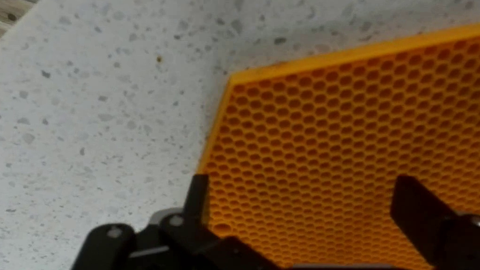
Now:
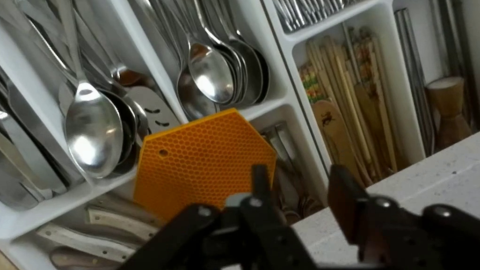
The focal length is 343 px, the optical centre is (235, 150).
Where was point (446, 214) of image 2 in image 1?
on the gripper
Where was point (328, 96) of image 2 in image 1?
out of view
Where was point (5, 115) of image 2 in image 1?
out of view
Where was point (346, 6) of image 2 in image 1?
out of view
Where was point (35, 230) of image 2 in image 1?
out of view
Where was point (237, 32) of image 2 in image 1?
out of view
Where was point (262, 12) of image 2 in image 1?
out of view
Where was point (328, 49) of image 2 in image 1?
out of view
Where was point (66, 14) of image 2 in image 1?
out of view
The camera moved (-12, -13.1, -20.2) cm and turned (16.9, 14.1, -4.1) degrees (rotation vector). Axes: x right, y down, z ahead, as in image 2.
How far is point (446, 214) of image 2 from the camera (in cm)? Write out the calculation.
Match in image 1: it moves with the camera, so can't triangulate
Depth by eye ≈ 11.8 cm
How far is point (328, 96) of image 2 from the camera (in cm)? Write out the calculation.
Match in image 1: out of view, so can't triangulate
Depth by eye ≈ 41.9 cm
